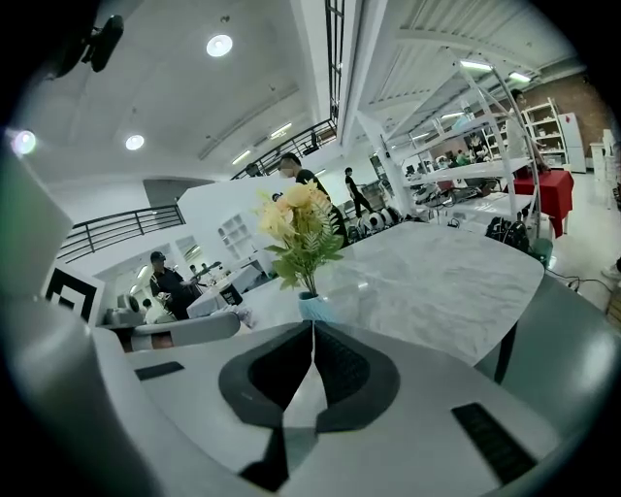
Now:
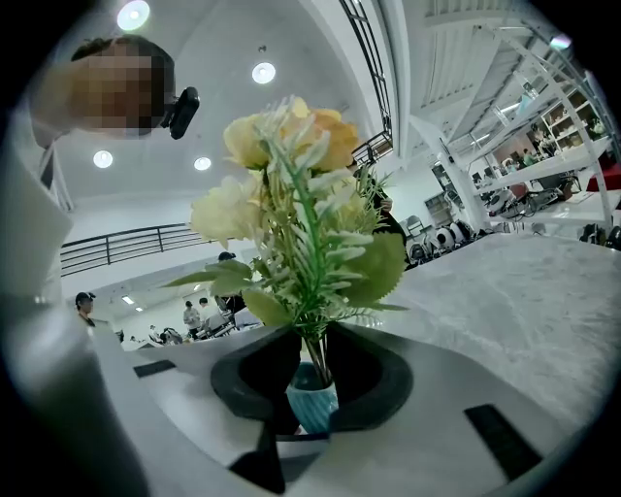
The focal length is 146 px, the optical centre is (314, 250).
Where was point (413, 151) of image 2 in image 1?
[355, 142]
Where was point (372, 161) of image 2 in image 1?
[314, 147]
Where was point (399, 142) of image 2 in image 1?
[343, 132]
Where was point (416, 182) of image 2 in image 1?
[354, 168]
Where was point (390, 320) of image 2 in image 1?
[334, 279]
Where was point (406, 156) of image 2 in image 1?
[347, 146]
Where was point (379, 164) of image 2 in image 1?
[321, 150]
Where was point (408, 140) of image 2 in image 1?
[351, 131]
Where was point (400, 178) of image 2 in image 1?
[339, 164]
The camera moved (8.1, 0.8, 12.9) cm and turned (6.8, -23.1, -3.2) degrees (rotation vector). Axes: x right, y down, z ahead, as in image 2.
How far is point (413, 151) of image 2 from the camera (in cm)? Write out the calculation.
In image 1: (355, 142)
Lens distortion: too large to triangulate
Estimated depth ≈ 324.4 cm
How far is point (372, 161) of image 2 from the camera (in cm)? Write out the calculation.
In image 1: (314, 147)
Lens distortion: too large to triangulate
Estimated depth ≈ 421.0 cm
